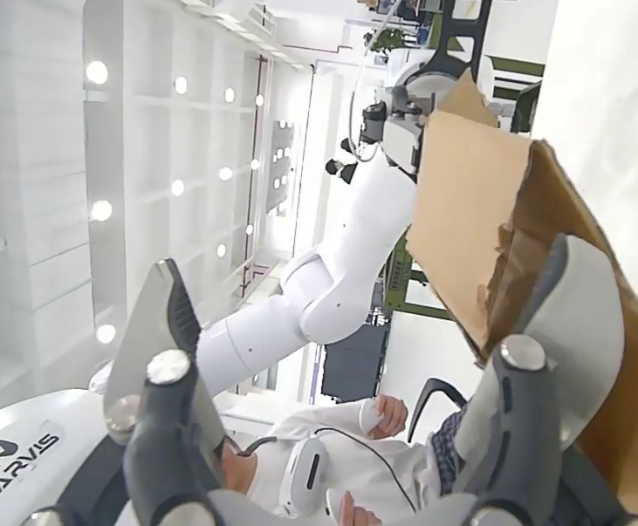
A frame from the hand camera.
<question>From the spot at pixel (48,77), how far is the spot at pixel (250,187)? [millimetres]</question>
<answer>3620 millimetres</answer>
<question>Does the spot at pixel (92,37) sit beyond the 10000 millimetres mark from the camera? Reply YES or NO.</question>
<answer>NO</answer>
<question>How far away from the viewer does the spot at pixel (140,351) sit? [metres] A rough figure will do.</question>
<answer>0.10 metres</answer>
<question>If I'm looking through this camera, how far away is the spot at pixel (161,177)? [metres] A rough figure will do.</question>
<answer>5.62 metres</answer>
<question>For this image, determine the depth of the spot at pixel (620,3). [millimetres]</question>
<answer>383 millimetres</answer>
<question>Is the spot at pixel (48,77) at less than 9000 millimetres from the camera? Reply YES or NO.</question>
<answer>YES</answer>
